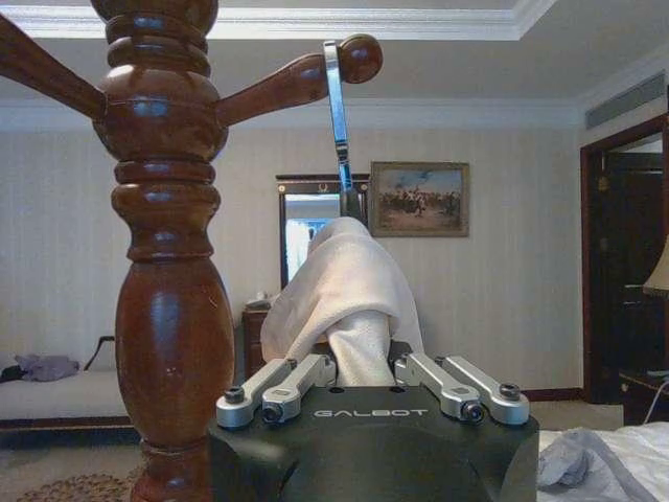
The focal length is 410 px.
Along the viewing direction, how far away is the stand at pixel [168, 272] in feet?
0.9 ft.

Tell me the distance from the viewpoint to the spot at [40, 222]. Give it in feet.
10.6 ft.

How far apart are the stand at pixel [168, 272] and the spot at [16, 369] in real space, point to point in feet?
11.6 ft.

What is the depth separation between the spot at [154, 408] and the spot at [66, 306], the farther of the two in feet?
9.7 ft.

Which sits further from the lens, the spot at [16, 369] or the spot at [95, 107]?
The spot at [16, 369].

Let me know the depth of the spot at [107, 372]. Give it in feet.
10.0 ft.

Depth to the spot at [228, 176], please. Give it in feet.
10.8 ft.

